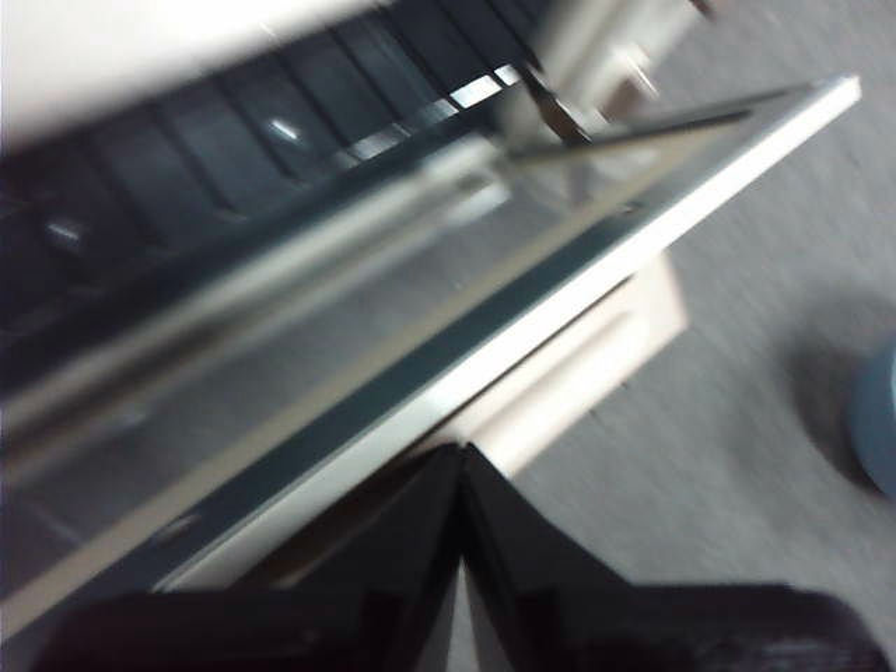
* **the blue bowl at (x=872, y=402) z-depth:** 14 inches
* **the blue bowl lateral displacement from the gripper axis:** right: 9 inches
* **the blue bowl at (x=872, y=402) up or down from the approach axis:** down
